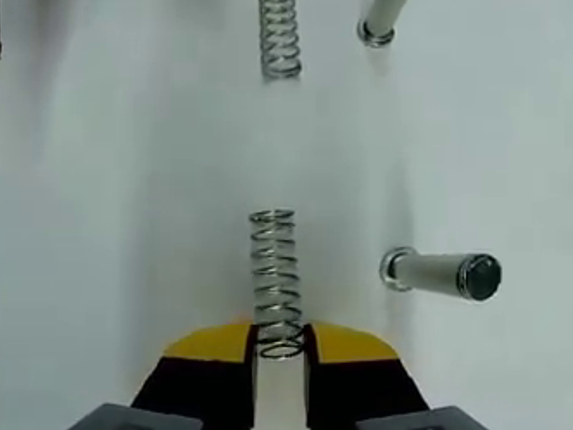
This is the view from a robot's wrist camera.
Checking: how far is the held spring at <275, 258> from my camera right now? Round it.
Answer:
About 13 cm
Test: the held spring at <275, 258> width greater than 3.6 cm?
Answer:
No
